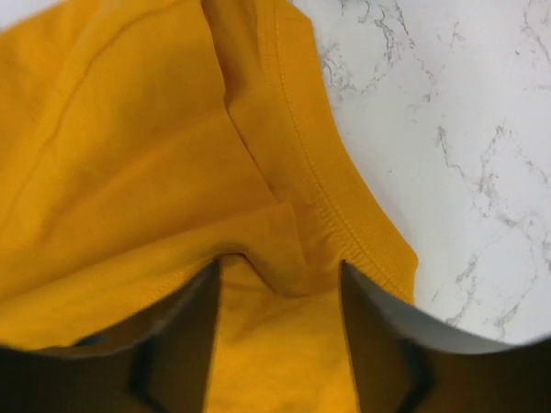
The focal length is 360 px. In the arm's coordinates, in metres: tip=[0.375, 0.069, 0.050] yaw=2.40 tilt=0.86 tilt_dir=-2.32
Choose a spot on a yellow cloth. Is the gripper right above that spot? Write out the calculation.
Yellow cloth: pixel (167, 141)
Spot straight below the gripper: (280, 264)
Gap right in the image ≈ -0.054 m
Gap up in the image ≈ 0.059 m
Image right, in the arm's axes = (cos(yaw), sin(yaw)) = (cos(2.40), sin(2.40)) = (-0.737, 0.675)
Image up, in the arm's axes = (-sin(yaw), cos(yaw)) = (-0.675, -0.737)
Move = gap right * image right + gap up * image up = -0.054 * (-0.737, 0.675) + 0.059 * (-0.675, -0.737) = (0.000, -0.080) m
Target = tip + move = (0.375, 0.069) + (0.000, -0.080) = (0.375, -0.011) m
Distance to move = sqrt(0.000^2 + (-0.080)^2) = 0.080 m
Lined up (within 0.02 m)? 0.080 >= 0.02, so no
